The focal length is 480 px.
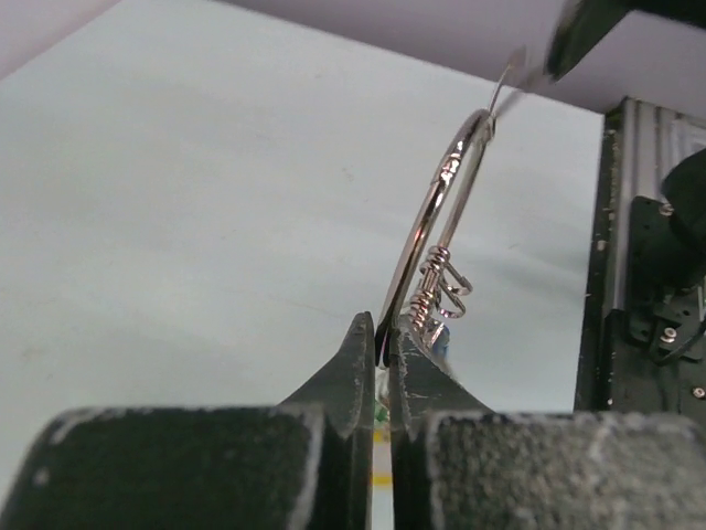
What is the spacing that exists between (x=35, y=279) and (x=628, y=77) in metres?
0.74

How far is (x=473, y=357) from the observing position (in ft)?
1.34

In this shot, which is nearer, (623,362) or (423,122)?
(623,362)

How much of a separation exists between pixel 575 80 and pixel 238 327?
585 millimetres

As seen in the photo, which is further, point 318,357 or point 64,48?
point 64,48

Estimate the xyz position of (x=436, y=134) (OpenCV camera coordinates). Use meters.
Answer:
(0.104, -0.161, 0.580)

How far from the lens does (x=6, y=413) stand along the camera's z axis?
0.36m

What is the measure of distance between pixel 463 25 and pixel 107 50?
48.0 centimetres

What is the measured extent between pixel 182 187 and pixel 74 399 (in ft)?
0.74

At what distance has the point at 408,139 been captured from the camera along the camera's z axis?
1.873 feet

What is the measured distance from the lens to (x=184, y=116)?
1.867 ft

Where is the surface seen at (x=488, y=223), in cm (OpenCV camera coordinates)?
(14.5, -4.4, 49.9)

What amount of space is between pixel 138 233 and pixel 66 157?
13.8 cm

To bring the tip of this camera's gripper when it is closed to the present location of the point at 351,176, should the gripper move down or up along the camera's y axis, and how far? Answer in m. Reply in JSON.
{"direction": "up", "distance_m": 0.118}

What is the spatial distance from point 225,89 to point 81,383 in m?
0.38

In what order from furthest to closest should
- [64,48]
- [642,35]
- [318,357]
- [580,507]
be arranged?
1. [64,48]
2. [642,35]
3. [318,357]
4. [580,507]

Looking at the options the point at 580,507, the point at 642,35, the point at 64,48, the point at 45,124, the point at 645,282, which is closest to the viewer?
the point at 580,507

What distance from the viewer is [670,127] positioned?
0.62 m

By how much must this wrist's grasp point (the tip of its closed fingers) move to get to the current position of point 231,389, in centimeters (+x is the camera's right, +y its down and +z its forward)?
(-10.6, 7.9, 23.3)

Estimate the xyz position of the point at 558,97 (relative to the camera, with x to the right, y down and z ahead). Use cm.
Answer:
(31.0, -25.2, 68.9)

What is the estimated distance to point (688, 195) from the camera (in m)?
0.38

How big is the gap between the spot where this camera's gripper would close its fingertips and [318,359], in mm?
261

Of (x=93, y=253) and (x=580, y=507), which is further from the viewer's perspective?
(x=93, y=253)

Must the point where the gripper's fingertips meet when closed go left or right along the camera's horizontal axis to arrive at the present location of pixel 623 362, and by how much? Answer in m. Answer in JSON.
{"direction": "right", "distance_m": 0.232}

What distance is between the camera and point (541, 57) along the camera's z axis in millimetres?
657

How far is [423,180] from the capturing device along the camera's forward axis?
532mm

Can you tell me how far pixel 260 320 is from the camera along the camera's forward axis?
41.9cm
